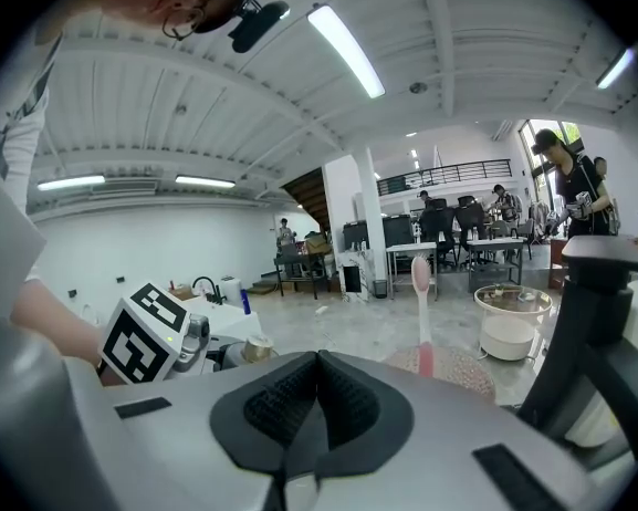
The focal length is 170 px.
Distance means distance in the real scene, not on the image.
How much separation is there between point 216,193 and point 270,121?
306.3 cm

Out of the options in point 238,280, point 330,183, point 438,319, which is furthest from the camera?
point 238,280

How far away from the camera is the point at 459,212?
89.96 inches

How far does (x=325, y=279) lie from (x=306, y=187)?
2.566 metres

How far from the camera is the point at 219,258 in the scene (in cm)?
447.0

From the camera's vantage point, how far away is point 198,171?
3.059 metres

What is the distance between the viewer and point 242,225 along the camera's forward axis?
5096 millimetres

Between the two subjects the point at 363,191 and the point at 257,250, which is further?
the point at 257,250

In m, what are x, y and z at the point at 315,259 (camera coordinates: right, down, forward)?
(-0.073, 0.086, 3.700)

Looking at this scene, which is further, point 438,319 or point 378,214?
point 378,214

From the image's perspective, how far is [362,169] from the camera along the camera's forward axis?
2932 mm

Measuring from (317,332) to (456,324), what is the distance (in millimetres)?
1745

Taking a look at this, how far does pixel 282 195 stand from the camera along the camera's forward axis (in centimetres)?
557.0

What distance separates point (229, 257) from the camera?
15.473 feet

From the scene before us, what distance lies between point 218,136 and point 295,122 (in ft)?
4.385

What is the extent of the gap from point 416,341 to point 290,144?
3780 millimetres

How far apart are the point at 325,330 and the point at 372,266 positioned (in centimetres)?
141.8

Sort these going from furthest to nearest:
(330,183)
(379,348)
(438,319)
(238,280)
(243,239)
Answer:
(243,239) > (238,280) > (330,183) > (438,319) > (379,348)

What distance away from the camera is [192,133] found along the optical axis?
195.2cm

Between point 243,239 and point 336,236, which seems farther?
point 243,239

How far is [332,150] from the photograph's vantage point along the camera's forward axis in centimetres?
316.3

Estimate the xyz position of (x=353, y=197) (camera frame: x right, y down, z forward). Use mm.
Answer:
(928, -1581, 4402)

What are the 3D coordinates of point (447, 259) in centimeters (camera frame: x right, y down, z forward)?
(266.6, 4.5, 299.9)
